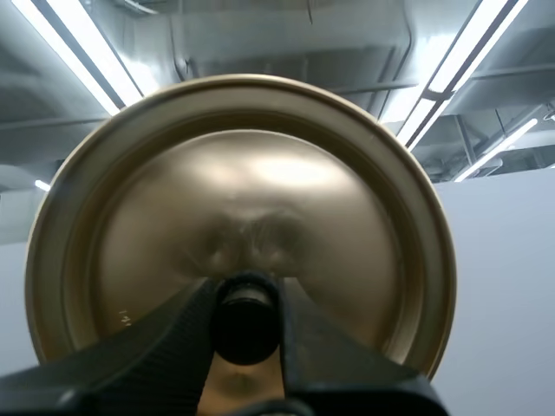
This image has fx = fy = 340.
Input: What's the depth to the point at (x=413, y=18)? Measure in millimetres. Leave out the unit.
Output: 2122
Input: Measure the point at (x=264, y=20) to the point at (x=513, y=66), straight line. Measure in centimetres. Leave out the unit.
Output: 189.2
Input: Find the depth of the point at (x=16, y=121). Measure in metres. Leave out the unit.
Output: 2.637
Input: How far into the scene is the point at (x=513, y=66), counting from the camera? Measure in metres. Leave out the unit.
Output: 2.472
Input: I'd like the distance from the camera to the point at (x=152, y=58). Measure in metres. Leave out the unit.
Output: 2.074
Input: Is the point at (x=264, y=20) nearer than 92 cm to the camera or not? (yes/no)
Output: No.
